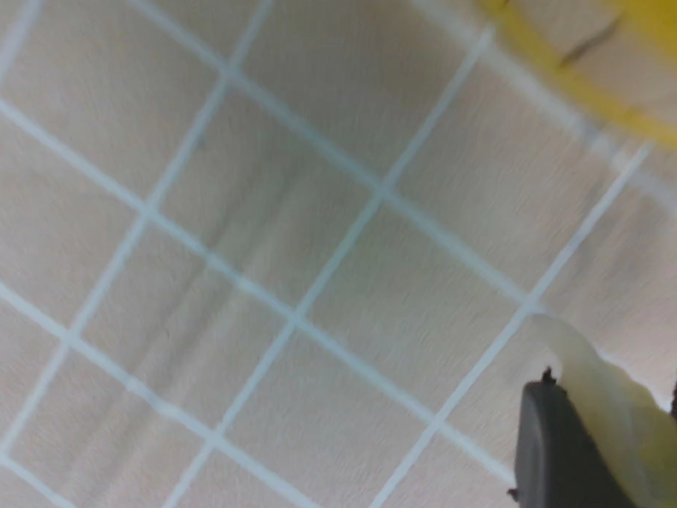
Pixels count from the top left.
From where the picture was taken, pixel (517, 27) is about 161 mm away.
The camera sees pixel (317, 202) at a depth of 173 mm.
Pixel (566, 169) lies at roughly 167 mm from the camera.
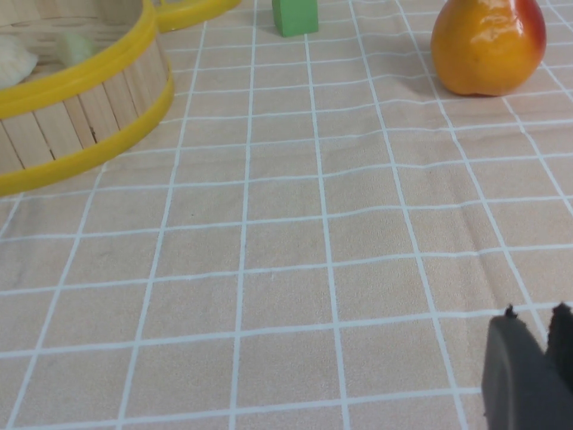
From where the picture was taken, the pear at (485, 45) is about 357 mm away.
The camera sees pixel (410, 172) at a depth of 343 mm.
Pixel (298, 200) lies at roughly 334 mm from the camera.
